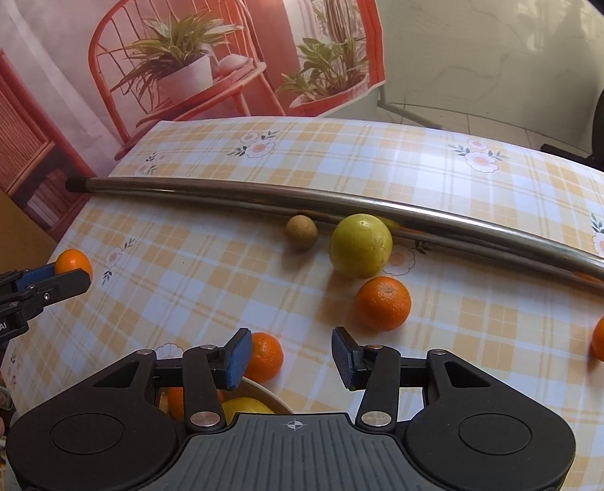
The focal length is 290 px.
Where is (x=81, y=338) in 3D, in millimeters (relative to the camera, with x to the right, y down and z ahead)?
(-250, 102, 248)

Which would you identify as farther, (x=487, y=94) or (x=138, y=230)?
(x=487, y=94)

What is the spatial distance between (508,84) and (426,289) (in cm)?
122.6

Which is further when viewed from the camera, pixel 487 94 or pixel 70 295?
pixel 487 94

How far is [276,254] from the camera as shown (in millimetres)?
253

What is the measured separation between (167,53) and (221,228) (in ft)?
1.751

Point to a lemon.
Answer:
(246, 408)

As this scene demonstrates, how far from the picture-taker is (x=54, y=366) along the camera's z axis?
234mm

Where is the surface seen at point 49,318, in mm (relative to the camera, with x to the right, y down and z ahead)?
(-351, 94, 281)

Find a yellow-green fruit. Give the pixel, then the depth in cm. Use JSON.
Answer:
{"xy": [360, 245], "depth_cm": 19.2}

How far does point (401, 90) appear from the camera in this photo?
1091 mm

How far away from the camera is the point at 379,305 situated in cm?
17.8

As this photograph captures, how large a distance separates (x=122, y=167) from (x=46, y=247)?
0.735 metres

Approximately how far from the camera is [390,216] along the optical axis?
217 mm

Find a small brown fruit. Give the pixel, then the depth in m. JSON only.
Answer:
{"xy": [301, 231], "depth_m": 0.235}

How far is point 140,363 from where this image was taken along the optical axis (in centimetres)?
7.3

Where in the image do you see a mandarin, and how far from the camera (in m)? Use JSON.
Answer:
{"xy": [265, 357], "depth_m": 0.177}

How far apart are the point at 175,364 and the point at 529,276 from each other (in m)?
0.249

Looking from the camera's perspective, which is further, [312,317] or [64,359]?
[64,359]

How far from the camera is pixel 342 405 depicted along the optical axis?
0.557 ft

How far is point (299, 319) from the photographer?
0.699 ft

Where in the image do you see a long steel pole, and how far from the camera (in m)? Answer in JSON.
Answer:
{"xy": [343, 204], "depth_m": 0.231}

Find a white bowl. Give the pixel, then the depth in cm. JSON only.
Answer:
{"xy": [265, 394], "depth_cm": 15.9}
